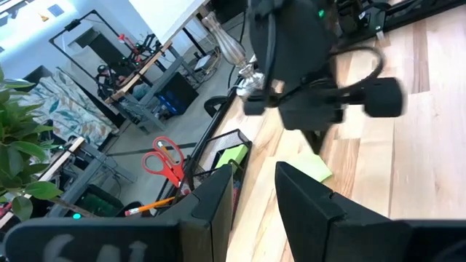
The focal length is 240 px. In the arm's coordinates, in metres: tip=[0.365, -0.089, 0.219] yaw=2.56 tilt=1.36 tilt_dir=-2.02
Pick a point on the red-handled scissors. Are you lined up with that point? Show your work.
Red-handled scissors: at (167, 160)
Going straight down, the gripper lands: below the image
Offset right in the image ≈ -0.236 m
Offset up in the image ≈ 0.265 m
Image right, in the arm's axes = (cos(yaw), sin(yaw)) = (cos(2.56), sin(2.56)) = (-0.836, 0.549)
Image up, in the arm's axes = (-sin(yaw), cos(yaw)) = (-0.549, -0.836)
Move = offset right × image right + offset up × image up = -0.236 × (-0.836, 0.549) + 0.265 × (-0.549, -0.836) = (0.052, -0.351) m
Goal = tip + move = (0.365, -0.089) + (0.052, -0.351) = (0.417, -0.440) m
Length of the move = √(0.052² + (-0.351)²) = 0.355 m
Lined up (within 0.02 m)? 0.355 ≥ 0.02, so no
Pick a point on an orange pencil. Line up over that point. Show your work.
Orange pencil: at (149, 207)
Going straight down, the gripper lands: below the image
Offset right in the image ≈ -0.270 m
Offset up in the image ≈ 0.184 m
Image right, in the arm's axes = (cos(yaw), sin(yaw)) = (cos(2.56), sin(2.56)) = (-0.836, 0.549)
Image up, in the arm's axes = (-sin(yaw), cos(yaw)) = (-0.549, -0.836)
Move = offset right × image right + offset up × image up = -0.270 × (-0.836, 0.549) + 0.184 × (-0.549, -0.836) = (0.125, -0.302) m
Goal = tip + move = (0.365, -0.089) + (0.125, -0.302) = (0.490, -0.391) m
Length of the move = √(0.125² + (-0.302)²) = 0.327 m
Lined up before moving (within 0.02 m)? 0.327 ≥ 0.02, so no
